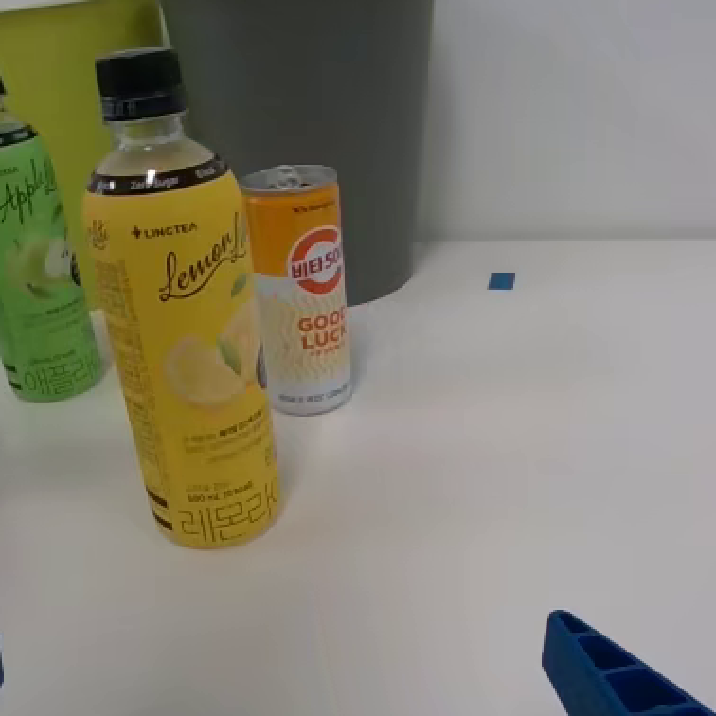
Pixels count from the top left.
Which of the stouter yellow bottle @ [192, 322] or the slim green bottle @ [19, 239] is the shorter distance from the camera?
The stouter yellow bottle is closer.

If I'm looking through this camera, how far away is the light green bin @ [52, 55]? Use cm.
Somewhere near 51.8 centimeters.

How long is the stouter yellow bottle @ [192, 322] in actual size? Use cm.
I make the stouter yellow bottle @ [192, 322] about 20.6 centimeters.

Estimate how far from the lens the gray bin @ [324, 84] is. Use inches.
I'd say 19.0 inches.

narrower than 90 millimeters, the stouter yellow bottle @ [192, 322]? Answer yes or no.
yes

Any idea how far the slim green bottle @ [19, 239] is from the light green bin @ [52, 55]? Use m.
0.170 meters or so.

